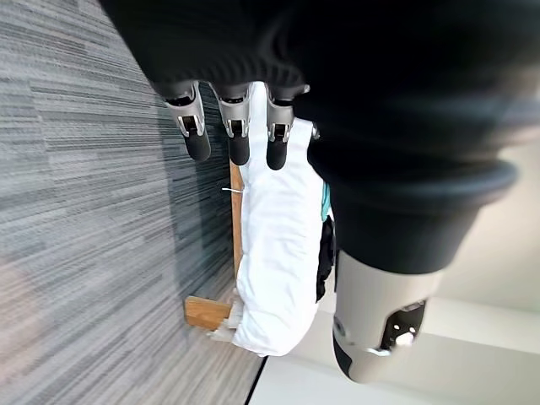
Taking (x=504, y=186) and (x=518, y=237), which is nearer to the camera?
(x=504, y=186)

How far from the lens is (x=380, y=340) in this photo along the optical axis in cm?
9.9

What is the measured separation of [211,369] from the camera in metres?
1.43

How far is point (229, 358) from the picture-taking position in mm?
1629

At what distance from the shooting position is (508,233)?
1587 mm

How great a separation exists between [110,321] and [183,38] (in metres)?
0.93

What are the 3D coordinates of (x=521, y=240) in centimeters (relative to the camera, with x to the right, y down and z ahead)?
(146.6, 13.4, 157.9)

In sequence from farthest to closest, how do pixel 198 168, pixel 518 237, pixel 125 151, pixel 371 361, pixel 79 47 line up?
pixel 518 237 → pixel 198 168 → pixel 125 151 → pixel 79 47 → pixel 371 361

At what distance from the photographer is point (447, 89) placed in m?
0.05

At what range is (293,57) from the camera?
0.06 meters

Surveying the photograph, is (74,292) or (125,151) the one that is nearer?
(74,292)

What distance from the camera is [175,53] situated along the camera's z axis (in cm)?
7.2

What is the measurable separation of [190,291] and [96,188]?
0.61 m

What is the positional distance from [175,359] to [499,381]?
1906mm

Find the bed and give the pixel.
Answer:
[279, 253]

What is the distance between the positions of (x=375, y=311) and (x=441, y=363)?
6.993 ft

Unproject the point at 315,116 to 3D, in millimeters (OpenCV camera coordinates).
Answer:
(10, -26, 68)

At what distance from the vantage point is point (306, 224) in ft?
2.82
